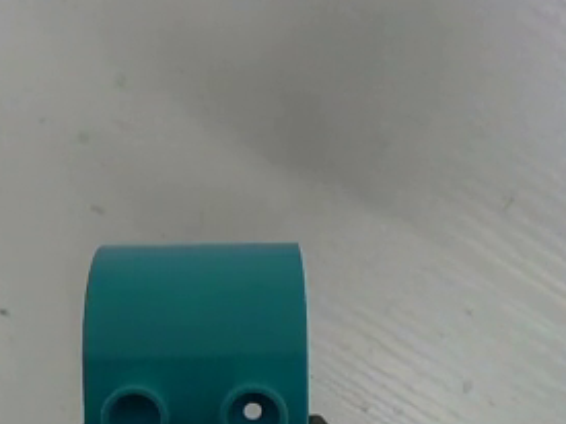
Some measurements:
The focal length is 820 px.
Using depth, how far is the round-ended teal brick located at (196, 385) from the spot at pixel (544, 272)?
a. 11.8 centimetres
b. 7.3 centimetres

a

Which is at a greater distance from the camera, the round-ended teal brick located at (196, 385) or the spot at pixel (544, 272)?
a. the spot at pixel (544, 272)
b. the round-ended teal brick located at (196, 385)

a

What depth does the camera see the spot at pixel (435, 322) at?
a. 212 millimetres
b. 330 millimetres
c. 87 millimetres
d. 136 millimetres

a

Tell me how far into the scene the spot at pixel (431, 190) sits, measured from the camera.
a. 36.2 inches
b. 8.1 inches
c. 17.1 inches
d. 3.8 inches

b

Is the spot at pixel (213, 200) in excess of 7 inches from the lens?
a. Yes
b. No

a

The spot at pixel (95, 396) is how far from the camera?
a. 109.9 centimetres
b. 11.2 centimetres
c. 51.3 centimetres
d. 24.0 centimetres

b

